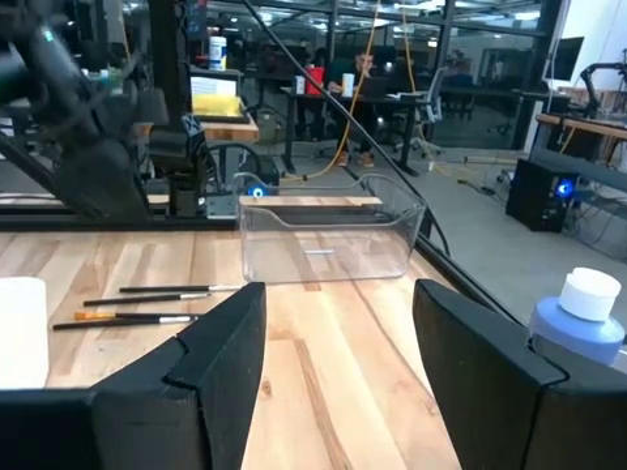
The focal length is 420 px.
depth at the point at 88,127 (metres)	0.38
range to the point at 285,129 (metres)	4.47
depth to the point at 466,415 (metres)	0.08
